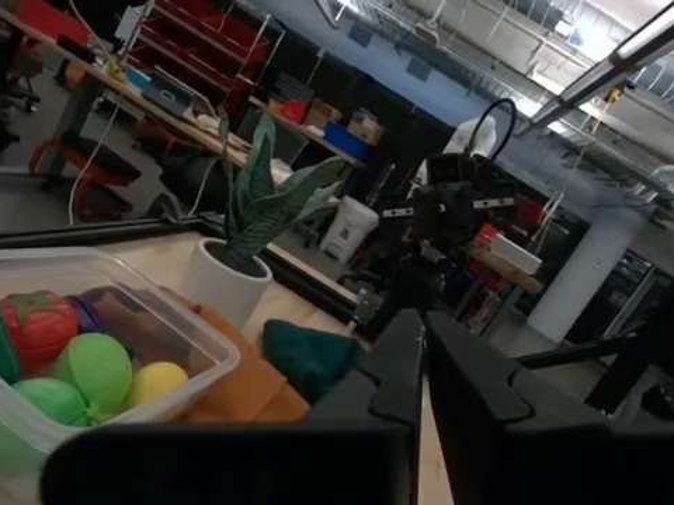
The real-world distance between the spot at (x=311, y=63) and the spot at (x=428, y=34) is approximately 132 cm.
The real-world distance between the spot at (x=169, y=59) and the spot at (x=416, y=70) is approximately 265 cm.
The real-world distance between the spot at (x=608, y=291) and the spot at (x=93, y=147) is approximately 492 cm.
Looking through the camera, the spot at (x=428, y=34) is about 478 cm away.
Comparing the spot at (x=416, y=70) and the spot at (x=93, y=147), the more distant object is the spot at (x=416, y=70).
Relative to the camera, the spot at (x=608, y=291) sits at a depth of 464 cm.
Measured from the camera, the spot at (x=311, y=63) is 511 cm away.
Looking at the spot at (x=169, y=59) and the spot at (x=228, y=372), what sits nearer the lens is the spot at (x=228, y=372).
